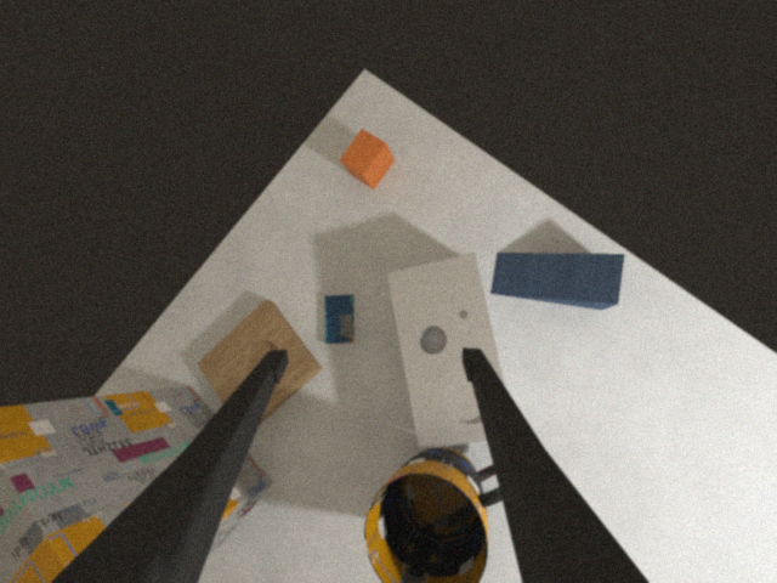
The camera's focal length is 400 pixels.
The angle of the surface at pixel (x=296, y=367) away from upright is 90°.
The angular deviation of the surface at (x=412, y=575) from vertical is 1°.
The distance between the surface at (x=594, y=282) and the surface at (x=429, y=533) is 29.3cm.
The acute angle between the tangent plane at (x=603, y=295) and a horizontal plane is 27°.
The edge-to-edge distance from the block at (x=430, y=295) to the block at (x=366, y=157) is 12.2cm.
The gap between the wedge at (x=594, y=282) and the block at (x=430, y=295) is 0.7cm.
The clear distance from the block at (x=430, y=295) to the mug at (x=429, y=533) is 0.6cm.
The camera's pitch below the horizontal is 74°.
